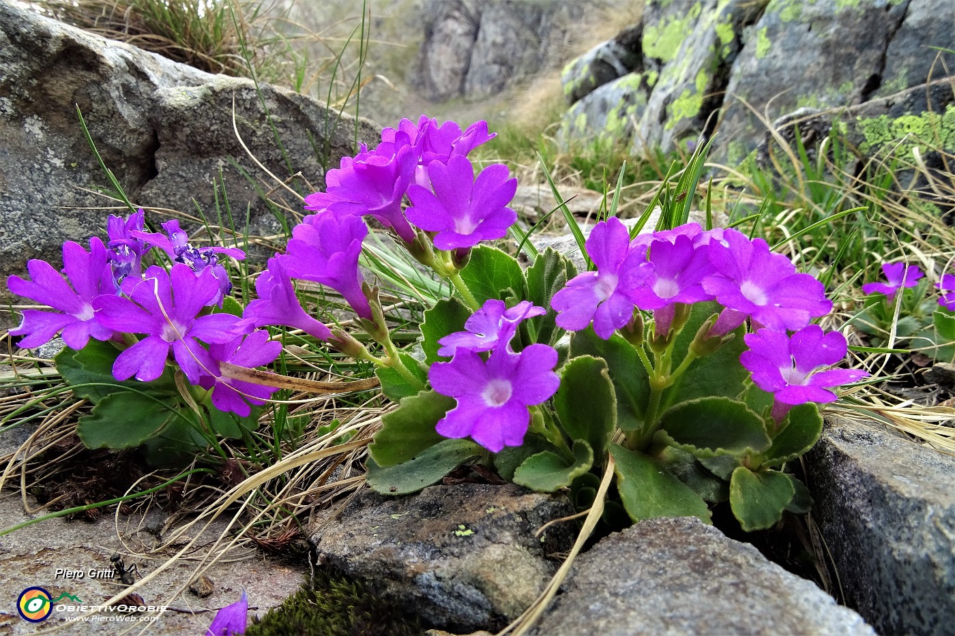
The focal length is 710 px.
How far from the camera would you say the gray rock at (451, 550) is?
A: 13.7 centimetres
B: 21.8 centimetres
-> A
Camera-wise, the purple primula flower at (167, 323) or the flower cluster at (720, 281), which is closer?
A: the flower cluster
B: the purple primula flower
-> A
From the camera, how far is the surface at (39, 123)?
A: 61.7 centimetres
B: 95.9 centimetres
C: 25.5 centimetres
D: 39.7 centimetres
-> C
Depth check: is the green leaf at (100, 373) in front of the dried brown grass blade at (291, 381) from the camera's point of view?
A: No
B: Yes
-> A
If I'm looking through this camera, how far away is the surface at (801, 370)?
A: 14.6 centimetres
B: 29.4 centimetres
-> A
What distance is the surface at (642, 419) from the camera at?
A: 8.9 centimetres
B: 5.0 centimetres
C: 15.9 centimetres
D: 28.2 centimetres
-> C
What depth does the camera see the surface at (168, 422) at?
A: 18.2 centimetres
B: 25.8 centimetres
-> A
